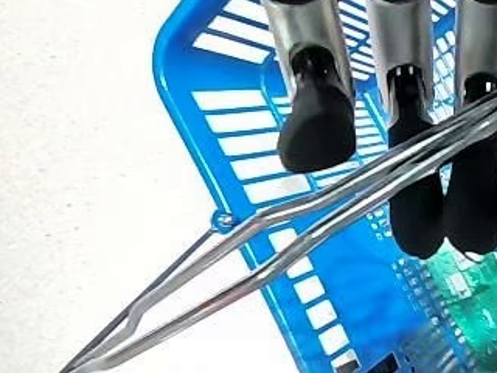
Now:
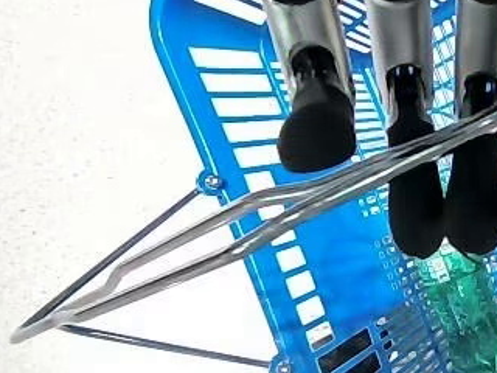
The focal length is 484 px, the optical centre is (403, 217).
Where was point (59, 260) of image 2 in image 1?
[103, 261]
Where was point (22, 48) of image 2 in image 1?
[89, 52]
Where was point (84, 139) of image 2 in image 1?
[139, 143]
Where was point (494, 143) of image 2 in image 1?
on the gripper
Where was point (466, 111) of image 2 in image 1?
on the gripper
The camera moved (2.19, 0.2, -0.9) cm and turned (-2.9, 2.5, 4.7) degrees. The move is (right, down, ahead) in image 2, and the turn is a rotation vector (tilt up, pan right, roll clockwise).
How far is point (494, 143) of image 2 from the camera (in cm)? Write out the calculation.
Same point in image 1: it moves with the camera, so can't triangulate
Estimated depth ≈ 13.2 cm
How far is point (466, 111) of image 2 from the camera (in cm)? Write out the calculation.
Same point in image 1: it moves with the camera, so can't triangulate
Estimated depth ≈ 14.3 cm
